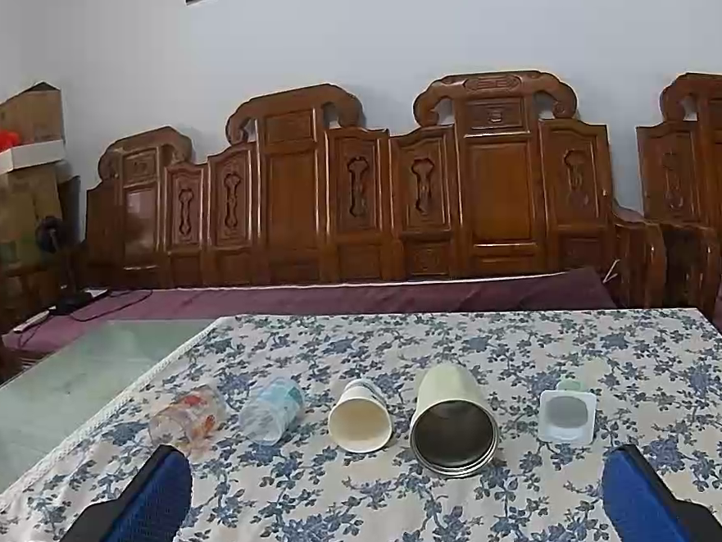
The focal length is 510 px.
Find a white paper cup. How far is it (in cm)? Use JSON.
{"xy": [357, 422], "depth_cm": 56.4}
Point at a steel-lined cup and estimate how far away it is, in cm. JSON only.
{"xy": [452, 425], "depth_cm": 53.0}
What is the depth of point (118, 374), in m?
0.83
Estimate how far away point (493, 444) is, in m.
0.50
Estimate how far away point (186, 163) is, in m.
1.80
